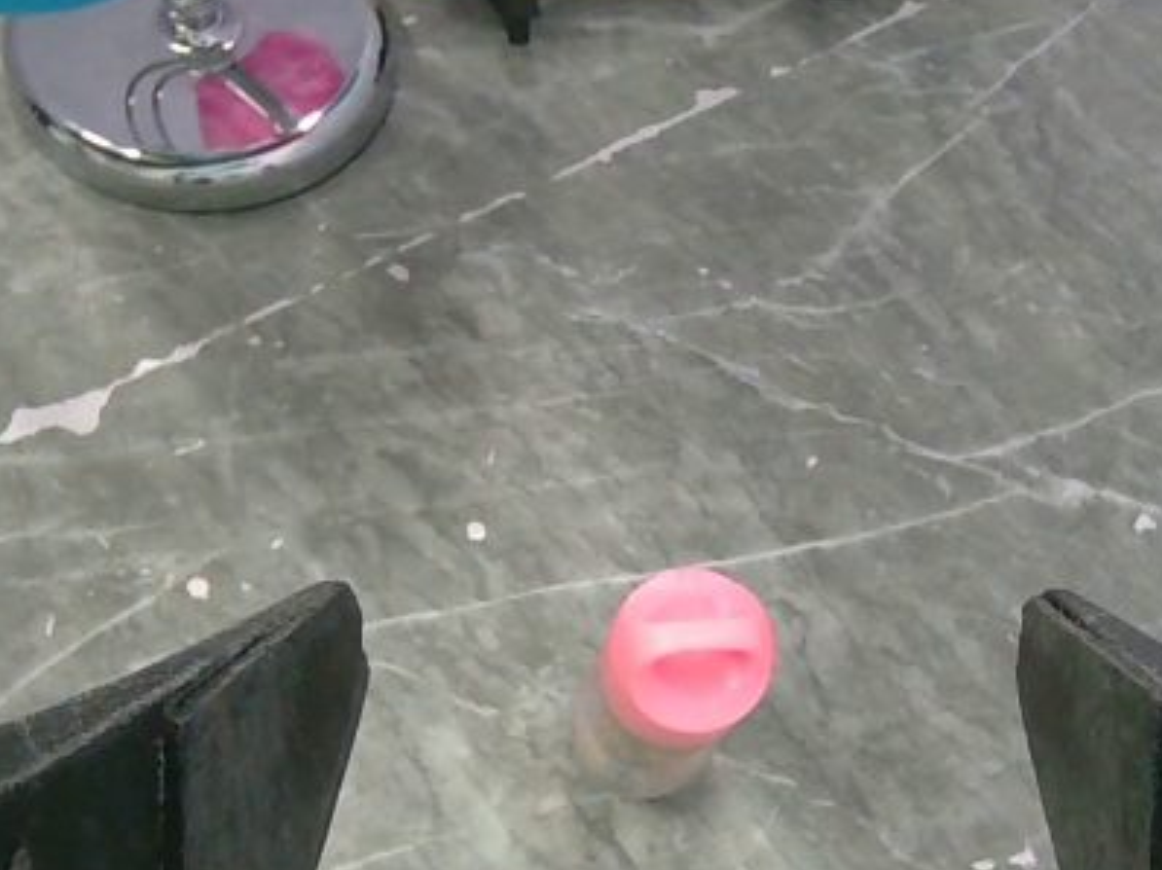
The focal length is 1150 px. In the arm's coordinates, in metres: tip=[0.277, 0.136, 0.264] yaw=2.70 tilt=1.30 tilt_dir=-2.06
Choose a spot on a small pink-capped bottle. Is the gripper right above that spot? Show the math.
Small pink-capped bottle: pixel (690, 655)
Going straight down, the gripper lands at: (582, 827)
Gap right in the image ≈ 0.017 m
Gap up in the image ≈ 0.026 m
Image right, in the arm's axes = (cos(yaw), sin(yaw)) = (cos(2.70), sin(2.70)) = (-0.904, 0.427)
Image up, in the arm's axes = (-sin(yaw), cos(yaw)) = (-0.427, -0.904)
Move = gap right × image right + gap up × image up = 0.017 × (-0.904, 0.427) + 0.026 × (-0.427, -0.904) = (-0.026, -0.016) m
Goal = tip + move = (0.277, 0.136) + (-0.026, -0.016) = (0.251, 0.120) m
Distance to move = √((-0.026)² + (-0.016)²) = 0.031 m
Lined up (within 0.02 m)? 0.031 ≥ 0.02, so no
